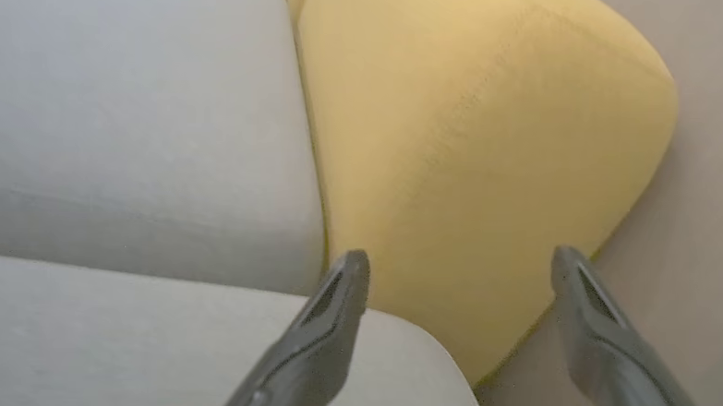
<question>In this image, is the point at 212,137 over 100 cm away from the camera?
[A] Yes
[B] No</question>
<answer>B</answer>
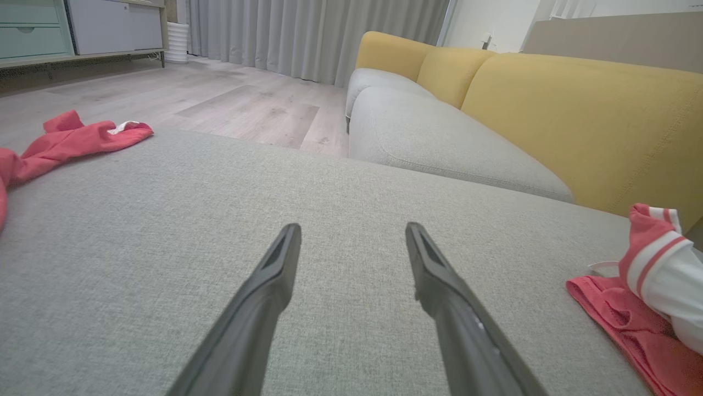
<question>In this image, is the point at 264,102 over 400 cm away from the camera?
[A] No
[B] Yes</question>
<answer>A</answer>
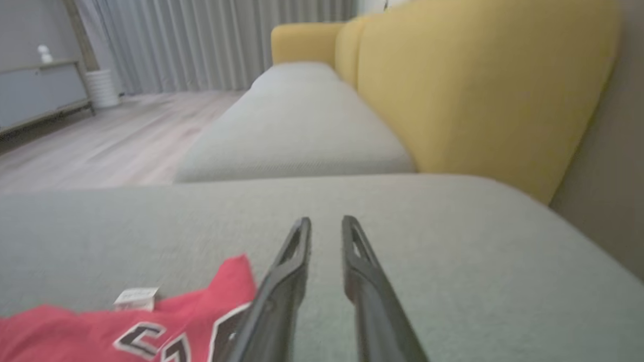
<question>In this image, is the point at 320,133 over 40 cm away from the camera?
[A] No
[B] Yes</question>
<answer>B</answer>
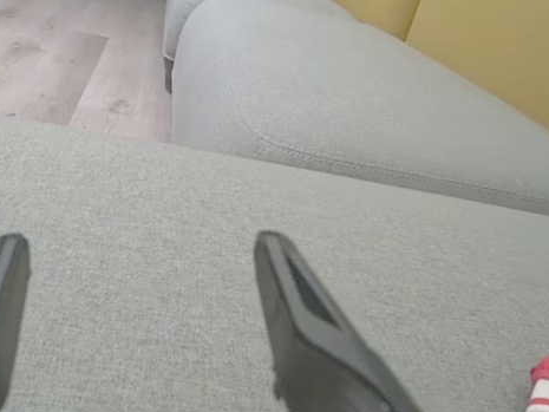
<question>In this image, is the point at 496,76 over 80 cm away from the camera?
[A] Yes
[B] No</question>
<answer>A</answer>
